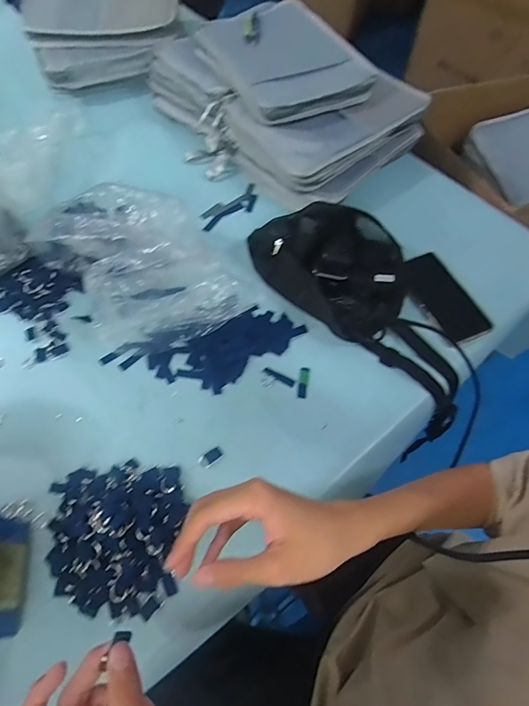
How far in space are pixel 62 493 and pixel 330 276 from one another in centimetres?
45.6

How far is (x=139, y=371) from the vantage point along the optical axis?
0.58 meters

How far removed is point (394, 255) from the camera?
0.61 meters

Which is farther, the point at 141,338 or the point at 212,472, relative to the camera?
the point at 141,338

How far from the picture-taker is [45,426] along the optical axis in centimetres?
54.9

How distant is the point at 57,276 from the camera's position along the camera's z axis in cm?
65.4

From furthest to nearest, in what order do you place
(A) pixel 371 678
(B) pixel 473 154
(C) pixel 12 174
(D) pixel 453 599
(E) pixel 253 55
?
(B) pixel 473 154
(E) pixel 253 55
(C) pixel 12 174
(D) pixel 453 599
(A) pixel 371 678

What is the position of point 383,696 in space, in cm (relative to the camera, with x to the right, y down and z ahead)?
(12.3, 35.4, 42.7)

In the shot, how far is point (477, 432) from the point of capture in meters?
1.52

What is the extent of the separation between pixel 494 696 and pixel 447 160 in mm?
901

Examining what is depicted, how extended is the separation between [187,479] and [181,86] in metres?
0.71

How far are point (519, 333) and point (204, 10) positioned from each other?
155.3 cm

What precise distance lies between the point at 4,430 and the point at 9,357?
110 millimetres

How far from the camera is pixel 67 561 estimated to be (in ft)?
1.49

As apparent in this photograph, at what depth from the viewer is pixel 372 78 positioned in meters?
0.76

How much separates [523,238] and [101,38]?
0.91 m

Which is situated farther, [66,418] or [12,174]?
[12,174]

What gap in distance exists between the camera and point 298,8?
2.624 feet

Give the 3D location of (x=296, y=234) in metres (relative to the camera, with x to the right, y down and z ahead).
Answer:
(0.047, -0.172, 0.597)

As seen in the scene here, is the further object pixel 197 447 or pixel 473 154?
pixel 473 154

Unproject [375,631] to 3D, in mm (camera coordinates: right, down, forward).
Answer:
(147, 371, 551)

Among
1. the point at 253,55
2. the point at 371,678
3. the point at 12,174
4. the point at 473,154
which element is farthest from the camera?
the point at 473,154

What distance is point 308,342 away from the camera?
599 millimetres
